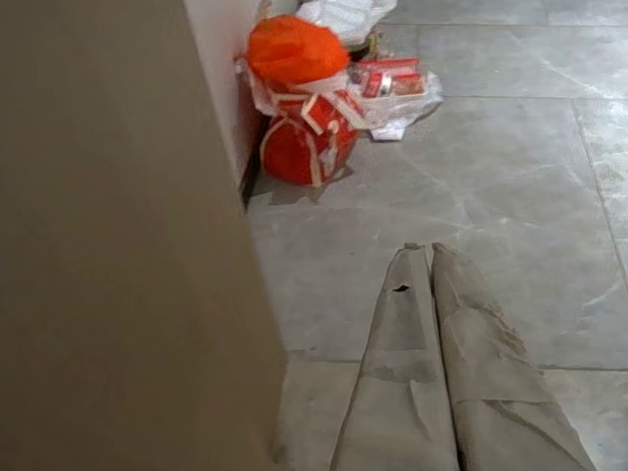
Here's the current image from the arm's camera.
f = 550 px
Give me the width of the orange bag seen at [297, 55], please. Reply in plain English.
The orange bag seen at [297, 55]: about 17.6 cm.
The red bag seen at [311, 134] from the orange bag seen at [297, 55], distance? Reply in plain English.
16.0 cm
